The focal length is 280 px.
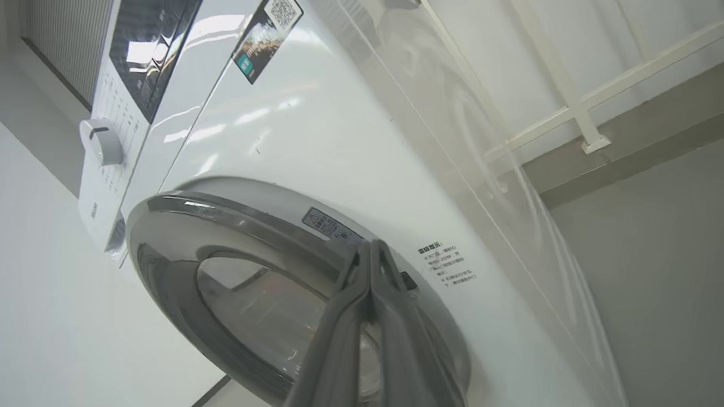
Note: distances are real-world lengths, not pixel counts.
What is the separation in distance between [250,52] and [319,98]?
55 millimetres

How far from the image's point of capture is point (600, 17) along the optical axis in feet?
2.18

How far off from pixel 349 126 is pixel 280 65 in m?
0.06

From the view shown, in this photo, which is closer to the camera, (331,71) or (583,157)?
(331,71)

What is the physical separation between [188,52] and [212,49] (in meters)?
0.03

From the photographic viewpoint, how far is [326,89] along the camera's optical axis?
0.539 feet

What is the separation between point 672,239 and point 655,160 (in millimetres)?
262

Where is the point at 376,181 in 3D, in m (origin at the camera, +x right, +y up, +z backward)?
(0.010, 0.015, -0.182)

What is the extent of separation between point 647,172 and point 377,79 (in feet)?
2.96

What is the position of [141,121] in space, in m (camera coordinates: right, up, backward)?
(-0.205, 0.079, -0.254)

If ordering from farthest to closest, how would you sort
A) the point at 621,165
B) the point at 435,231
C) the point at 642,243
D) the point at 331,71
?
the point at 621,165 → the point at 642,243 → the point at 435,231 → the point at 331,71

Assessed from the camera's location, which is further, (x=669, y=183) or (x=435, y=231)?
(x=669, y=183)

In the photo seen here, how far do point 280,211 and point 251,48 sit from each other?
110 millimetres

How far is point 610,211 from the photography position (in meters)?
0.69

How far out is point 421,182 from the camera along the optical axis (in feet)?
0.56

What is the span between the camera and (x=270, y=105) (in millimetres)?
186

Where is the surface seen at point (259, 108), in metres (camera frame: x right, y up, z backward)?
(-0.069, 0.067, -0.190)

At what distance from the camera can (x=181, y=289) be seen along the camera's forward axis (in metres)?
0.38

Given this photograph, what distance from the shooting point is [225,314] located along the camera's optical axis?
1.376 ft

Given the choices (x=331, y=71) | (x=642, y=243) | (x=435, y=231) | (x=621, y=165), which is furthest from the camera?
(x=621, y=165)

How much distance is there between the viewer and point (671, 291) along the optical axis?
1.544 ft

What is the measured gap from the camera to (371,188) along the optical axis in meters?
0.19

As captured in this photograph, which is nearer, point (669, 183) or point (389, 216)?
point (389, 216)
